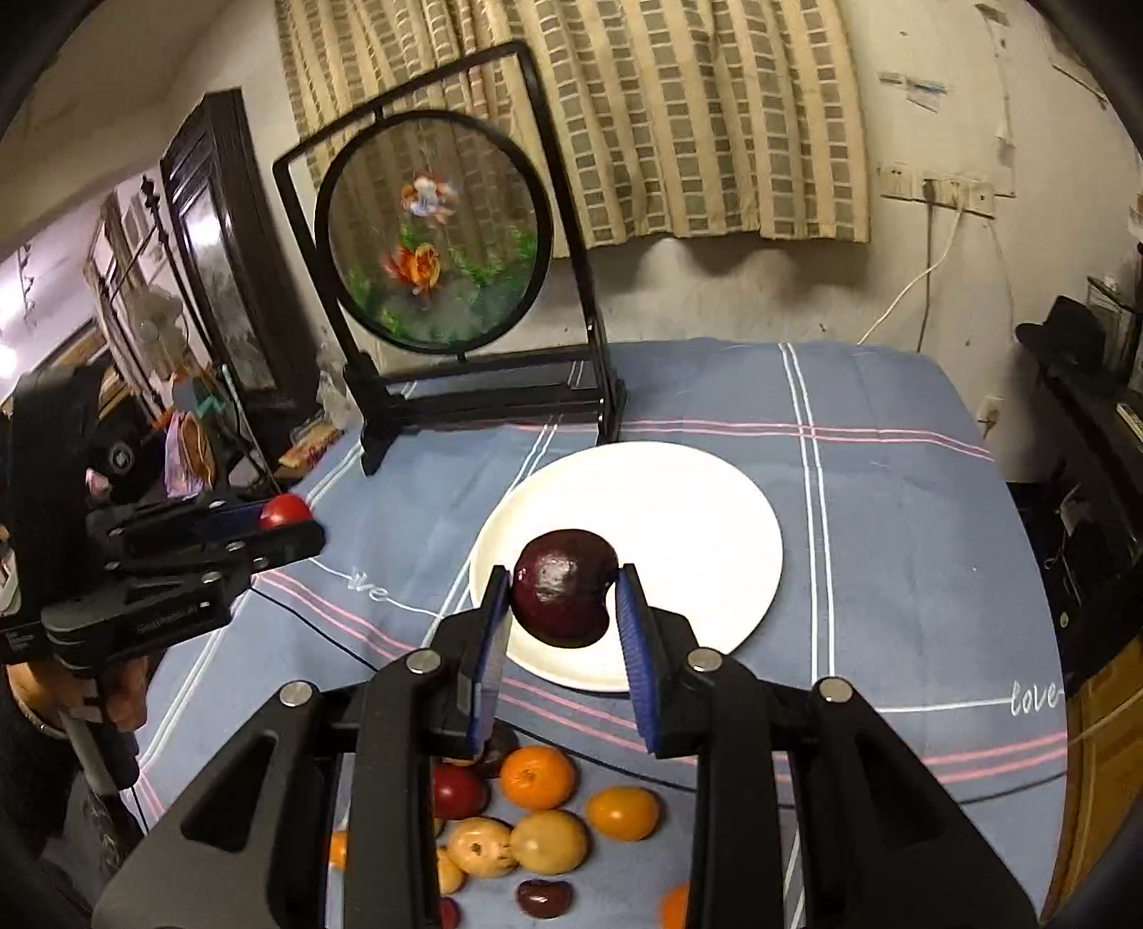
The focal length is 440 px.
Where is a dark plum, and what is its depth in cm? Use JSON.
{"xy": [565, 588], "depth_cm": 10.8}
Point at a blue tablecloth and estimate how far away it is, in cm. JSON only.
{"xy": [894, 501], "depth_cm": 31.8}
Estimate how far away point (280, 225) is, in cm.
118.7
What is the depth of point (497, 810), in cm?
22.8
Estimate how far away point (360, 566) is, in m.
0.44
